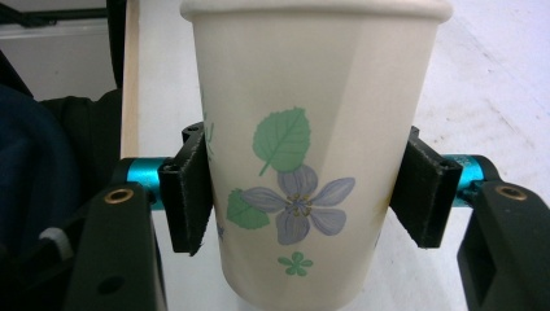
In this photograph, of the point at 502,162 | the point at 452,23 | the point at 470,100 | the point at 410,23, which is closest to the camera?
the point at 410,23

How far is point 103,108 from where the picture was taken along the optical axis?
34.6 cm

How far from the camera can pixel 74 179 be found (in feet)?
0.895

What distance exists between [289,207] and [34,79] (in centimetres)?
139.1

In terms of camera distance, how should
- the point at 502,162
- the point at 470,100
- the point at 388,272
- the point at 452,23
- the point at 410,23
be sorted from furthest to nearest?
the point at 452,23 > the point at 470,100 > the point at 502,162 > the point at 388,272 > the point at 410,23

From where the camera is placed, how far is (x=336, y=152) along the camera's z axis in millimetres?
59

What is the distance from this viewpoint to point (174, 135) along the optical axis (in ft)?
0.631

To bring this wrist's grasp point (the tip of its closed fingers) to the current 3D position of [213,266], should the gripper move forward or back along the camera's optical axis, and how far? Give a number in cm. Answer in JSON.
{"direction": "forward", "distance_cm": 3.7}

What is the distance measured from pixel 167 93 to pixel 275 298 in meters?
0.181

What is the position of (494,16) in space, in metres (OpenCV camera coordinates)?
(0.219, -0.139, 0.279)

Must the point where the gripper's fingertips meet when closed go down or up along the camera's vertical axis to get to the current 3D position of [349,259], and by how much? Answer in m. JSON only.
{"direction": "down", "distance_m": 0.020}

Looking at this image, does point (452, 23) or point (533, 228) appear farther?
point (452, 23)

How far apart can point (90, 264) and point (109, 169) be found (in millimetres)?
299

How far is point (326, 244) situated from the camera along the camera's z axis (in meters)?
0.067

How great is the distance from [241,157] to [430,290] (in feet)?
0.461

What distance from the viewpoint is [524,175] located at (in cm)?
18.4

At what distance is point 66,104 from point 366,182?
1.333 ft

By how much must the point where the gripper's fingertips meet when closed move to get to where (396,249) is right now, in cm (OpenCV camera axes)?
(5.9, 4.6, 4.4)

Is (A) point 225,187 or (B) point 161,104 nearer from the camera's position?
(A) point 225,187

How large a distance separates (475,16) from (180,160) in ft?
1.102

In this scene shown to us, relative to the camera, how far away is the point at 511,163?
0.188 m

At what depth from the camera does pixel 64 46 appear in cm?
116.3

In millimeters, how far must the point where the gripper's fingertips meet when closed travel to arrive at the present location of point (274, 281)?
48

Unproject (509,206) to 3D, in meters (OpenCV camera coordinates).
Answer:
(0.049, 0.011, 0.058)

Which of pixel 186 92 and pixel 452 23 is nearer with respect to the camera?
pixel 186 92

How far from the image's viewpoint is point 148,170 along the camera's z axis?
0.070m

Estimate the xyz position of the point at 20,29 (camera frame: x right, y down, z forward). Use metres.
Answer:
(-1.093, -0.541, 1.204)
